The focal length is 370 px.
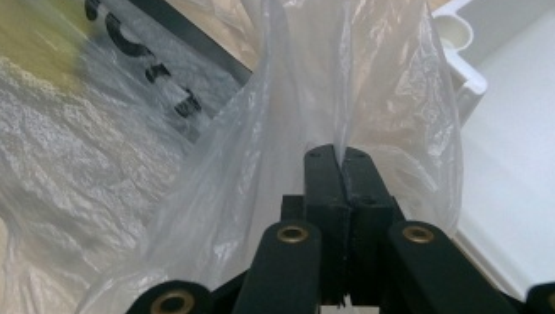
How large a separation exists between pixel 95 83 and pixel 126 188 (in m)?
0.073

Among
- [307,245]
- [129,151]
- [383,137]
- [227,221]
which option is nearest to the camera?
[307,245]

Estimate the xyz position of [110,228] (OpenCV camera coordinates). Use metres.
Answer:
(-0.082, 0.036, 0.187)

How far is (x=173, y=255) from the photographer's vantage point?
0.592ft

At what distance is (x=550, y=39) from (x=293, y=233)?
9.43 inches

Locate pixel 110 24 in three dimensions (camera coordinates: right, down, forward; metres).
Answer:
(-0.103, -0.083, 0.234)

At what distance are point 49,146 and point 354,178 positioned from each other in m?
0.185

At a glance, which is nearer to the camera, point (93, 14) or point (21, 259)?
point (21, 259)

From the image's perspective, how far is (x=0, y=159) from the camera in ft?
0.675

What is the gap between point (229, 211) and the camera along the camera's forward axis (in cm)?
18.0

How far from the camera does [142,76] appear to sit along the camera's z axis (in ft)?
0.730

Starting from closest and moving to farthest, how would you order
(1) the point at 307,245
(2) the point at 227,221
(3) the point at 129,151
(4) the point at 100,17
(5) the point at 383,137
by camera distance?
(1) the point at 307,245, (5) the point at 383,137, (2) the point at 227,221, (3) the point at 129,151, (4) the point at 100,17

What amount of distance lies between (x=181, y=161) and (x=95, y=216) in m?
0.050

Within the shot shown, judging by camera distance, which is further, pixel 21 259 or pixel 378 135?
pixel 21 259

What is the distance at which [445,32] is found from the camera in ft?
0.426

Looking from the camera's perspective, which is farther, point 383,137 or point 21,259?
point 21,259

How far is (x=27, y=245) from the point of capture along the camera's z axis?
0.188 m

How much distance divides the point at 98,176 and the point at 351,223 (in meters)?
0.162

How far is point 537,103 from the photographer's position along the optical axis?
203 mm

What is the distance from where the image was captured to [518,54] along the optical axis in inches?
8.48

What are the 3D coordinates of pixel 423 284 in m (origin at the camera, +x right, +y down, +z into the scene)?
(0.024, 0.021, 0.057)

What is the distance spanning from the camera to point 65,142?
8.18 inches
